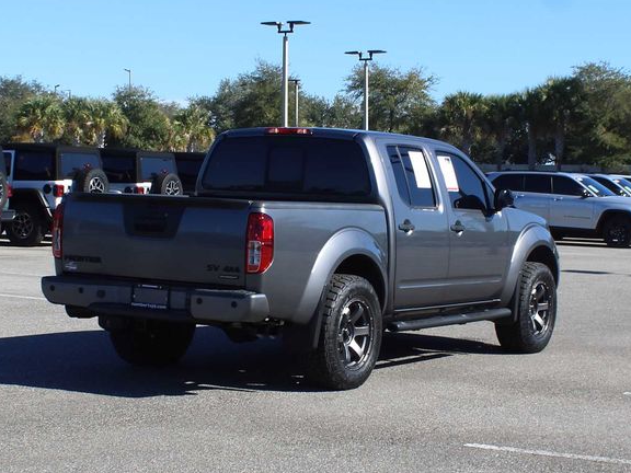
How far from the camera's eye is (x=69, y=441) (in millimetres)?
6872

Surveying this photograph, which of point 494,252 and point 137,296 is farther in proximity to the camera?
point 494,252

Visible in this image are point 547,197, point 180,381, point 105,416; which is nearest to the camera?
point 105,416

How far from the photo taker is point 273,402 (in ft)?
27.0

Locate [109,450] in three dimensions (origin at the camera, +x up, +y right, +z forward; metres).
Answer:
(-1.19, -1.15, 6.67)

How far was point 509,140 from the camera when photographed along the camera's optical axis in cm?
7905

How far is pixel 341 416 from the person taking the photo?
7.77 m

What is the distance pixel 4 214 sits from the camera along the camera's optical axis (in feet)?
74.5

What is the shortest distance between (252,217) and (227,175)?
217cm

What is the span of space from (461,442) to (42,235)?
62.1 ft

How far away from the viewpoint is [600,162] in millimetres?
63945

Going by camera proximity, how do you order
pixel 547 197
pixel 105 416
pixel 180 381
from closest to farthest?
pixel 105 416 < pixel 180 381 < pixel 547 197

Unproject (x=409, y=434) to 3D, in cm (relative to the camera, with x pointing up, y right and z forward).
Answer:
(-119, 57, 727)

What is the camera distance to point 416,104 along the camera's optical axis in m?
69.2

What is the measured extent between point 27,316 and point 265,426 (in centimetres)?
577

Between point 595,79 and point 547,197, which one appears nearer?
point 547,197

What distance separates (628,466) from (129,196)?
399 cm

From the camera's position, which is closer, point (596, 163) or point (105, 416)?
point (105, 416)

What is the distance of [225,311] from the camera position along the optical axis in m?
7.94

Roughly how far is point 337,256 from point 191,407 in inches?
59.7

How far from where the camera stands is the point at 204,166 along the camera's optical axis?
10212 millimetres

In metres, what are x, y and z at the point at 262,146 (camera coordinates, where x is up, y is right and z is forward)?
(0.75, -0.44, 9.91)

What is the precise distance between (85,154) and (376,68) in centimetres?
4556
